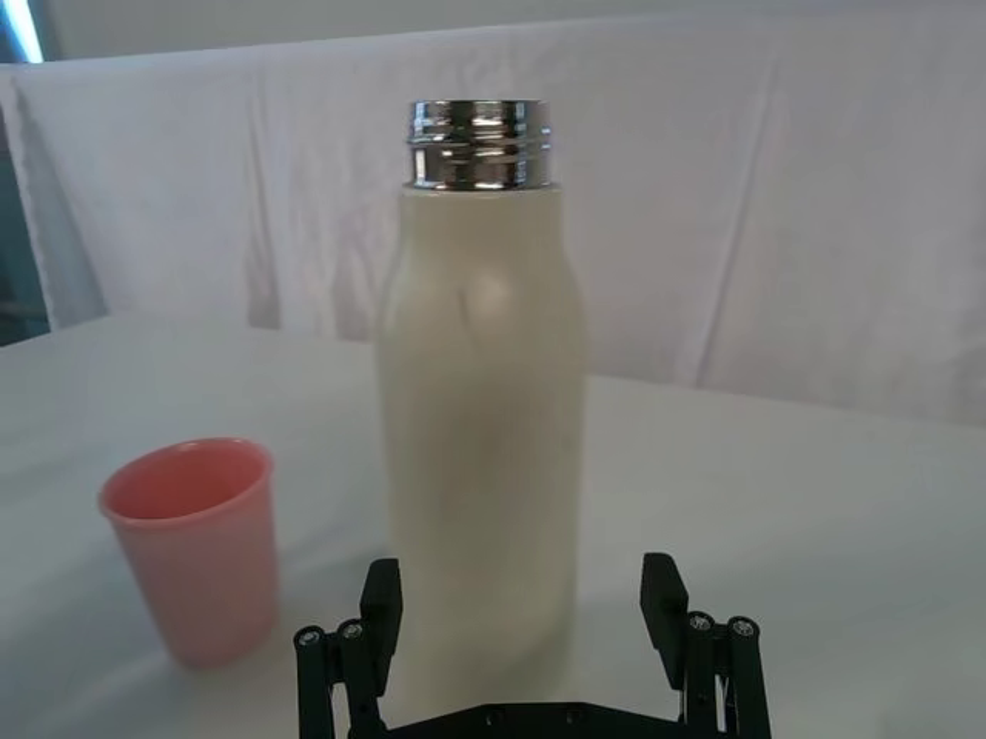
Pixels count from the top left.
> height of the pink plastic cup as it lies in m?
0.083 meters
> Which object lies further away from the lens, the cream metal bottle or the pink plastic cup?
the pink plastic cup
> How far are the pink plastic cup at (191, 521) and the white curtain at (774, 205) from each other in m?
0.489 meters
